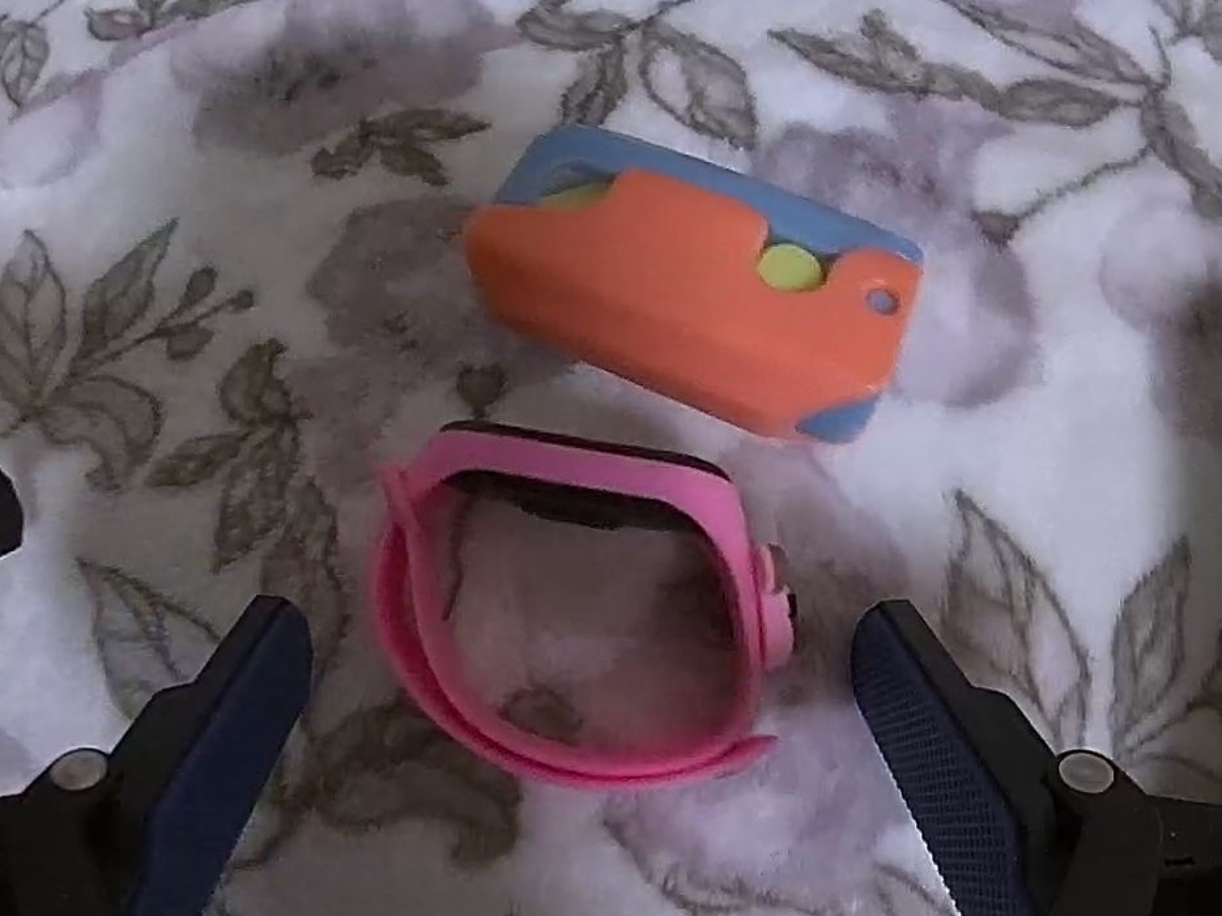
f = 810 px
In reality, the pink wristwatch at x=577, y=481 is 6.1 cm wide.
